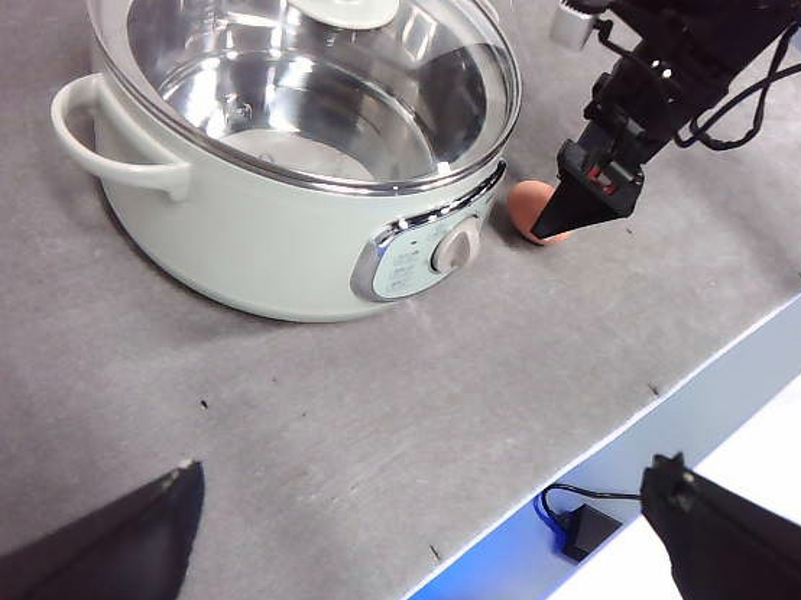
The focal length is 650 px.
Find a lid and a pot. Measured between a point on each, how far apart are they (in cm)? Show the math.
Lid: at (395, 107), depth: about 48.4 cm
Pot: at (337, 112), depth: about 48.8 cm
Gap in the image plane: about 4.3 cm
Depth gap = 48.8 - 48.4 = 0.4 cm
Straight-line distance = sqrt(gap in the image plane^2 + depth gap^2) = sqrt(4.3^2 + 0.4^2) = 4.3 cm
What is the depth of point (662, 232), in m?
0.601
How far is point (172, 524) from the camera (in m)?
0.093
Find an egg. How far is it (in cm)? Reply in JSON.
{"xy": [529, 195], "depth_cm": 52.7}
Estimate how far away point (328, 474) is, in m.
0.386
